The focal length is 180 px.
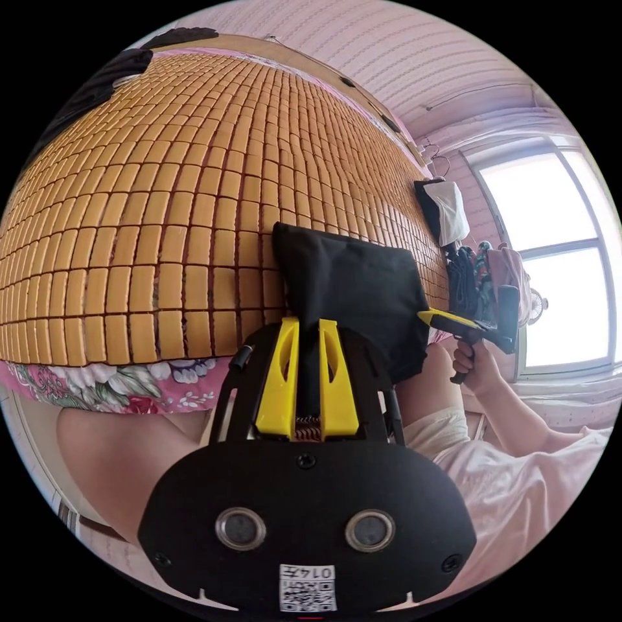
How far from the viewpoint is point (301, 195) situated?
0.710 ft

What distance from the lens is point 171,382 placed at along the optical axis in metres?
0.127

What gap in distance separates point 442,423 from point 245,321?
0.414 metres

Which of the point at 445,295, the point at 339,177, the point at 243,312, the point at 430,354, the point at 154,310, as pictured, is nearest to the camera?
the point at 154,310

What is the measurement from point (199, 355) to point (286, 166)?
26.4 cm

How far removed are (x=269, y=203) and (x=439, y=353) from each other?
52.2 centimetres

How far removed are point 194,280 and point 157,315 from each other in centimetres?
4.3

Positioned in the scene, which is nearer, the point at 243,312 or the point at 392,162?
the point at 243,312

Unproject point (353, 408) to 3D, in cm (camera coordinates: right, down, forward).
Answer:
(1.6, 3.6, 6.6)

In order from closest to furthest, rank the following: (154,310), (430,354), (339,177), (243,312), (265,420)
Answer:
(265,420) → (154,310) → (243,312) → (339,177) → (430,354)

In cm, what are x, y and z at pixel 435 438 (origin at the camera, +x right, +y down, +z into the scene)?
(24.1, 23.9, 26.0)

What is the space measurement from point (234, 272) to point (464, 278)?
739mm

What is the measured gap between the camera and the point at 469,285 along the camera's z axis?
51.7 centimetres

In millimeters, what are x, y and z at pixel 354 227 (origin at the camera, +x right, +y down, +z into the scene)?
(68, -148, 275)

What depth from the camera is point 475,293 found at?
20.03 inches

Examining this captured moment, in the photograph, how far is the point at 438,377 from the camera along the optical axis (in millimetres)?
372

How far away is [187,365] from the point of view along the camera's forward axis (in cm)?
13.4

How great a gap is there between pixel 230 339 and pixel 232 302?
3.3 cm

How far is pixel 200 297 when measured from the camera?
0.140 meters

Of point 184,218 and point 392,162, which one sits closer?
point 184,218

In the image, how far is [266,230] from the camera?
0.182 metres

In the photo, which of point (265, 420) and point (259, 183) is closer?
point (265, 420)

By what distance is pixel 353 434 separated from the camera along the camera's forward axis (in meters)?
0.059
